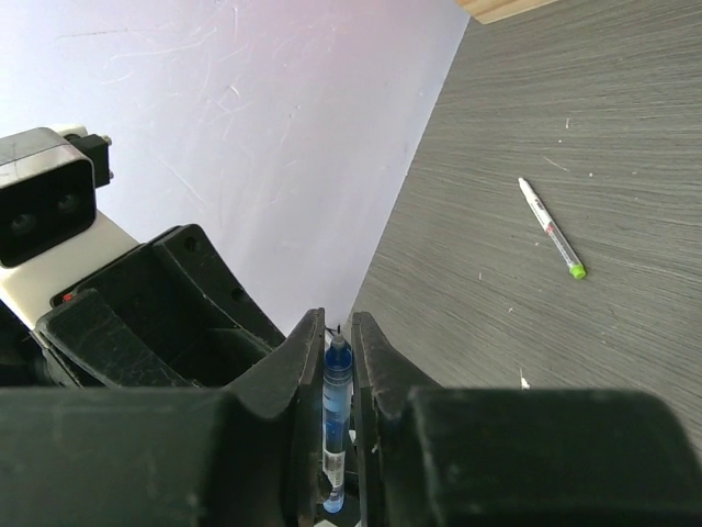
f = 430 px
> What is the direct line distance between the surface at x=351, y=214 and the surface at x=457, y=275? Answer in millimetres. Leave out the unit.
249
> What's the distance to the surface at x=457, y=275 from the camera position? Answer in millimetres. Leave out the unit.
475
> What is the depth value of the surface at x=351, y=214? Answer in millimetres. Leave out the unit.
677
> Work out how far the surface at x=675, y=73 is from the surface at x=77, y=324. Answer in millimetres. Leave out the unit.
428
> I want to know how far the surface at x=77, y=324 is from the camera. Answer in millimetres. Leave out the unit.
157
